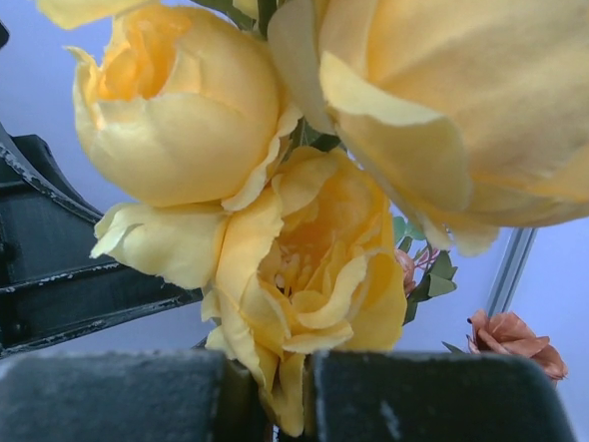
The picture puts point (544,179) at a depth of 6.2 cm.
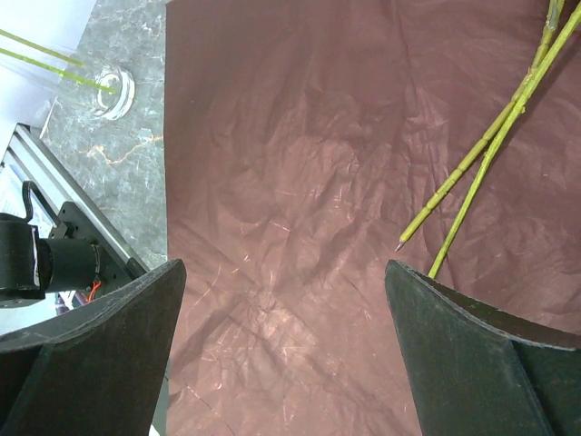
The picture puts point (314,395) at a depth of 29.1 cm.
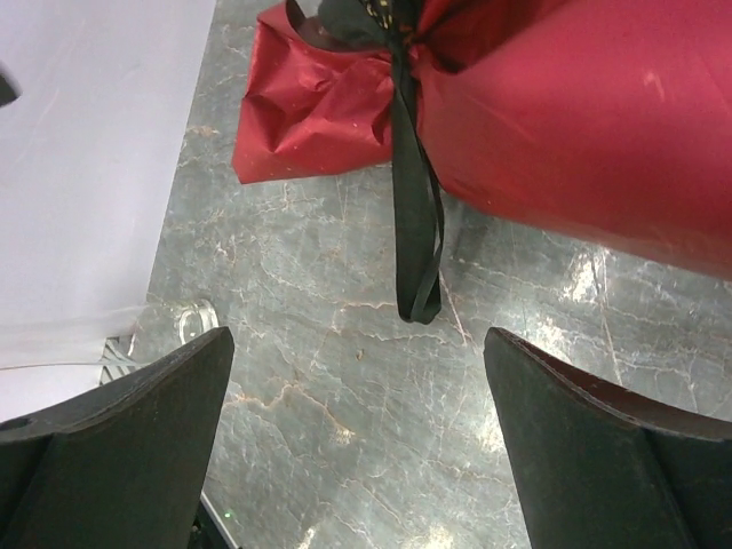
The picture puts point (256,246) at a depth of 40.1 cm.
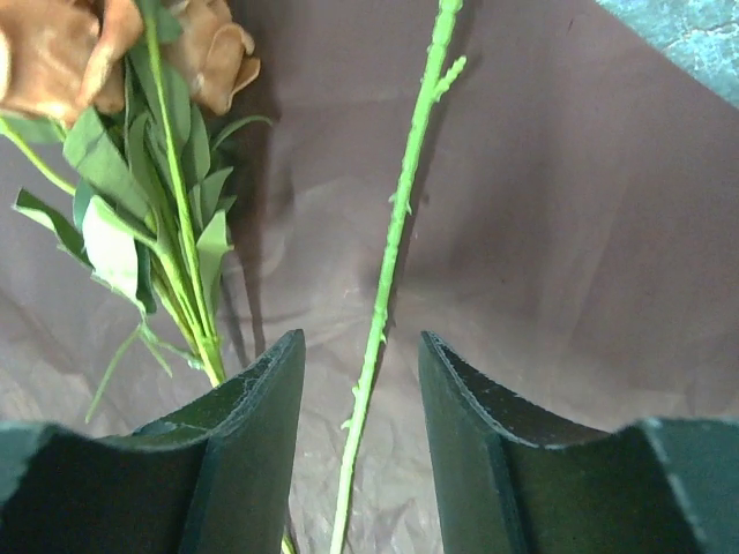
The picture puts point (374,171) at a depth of 16.8 cm.
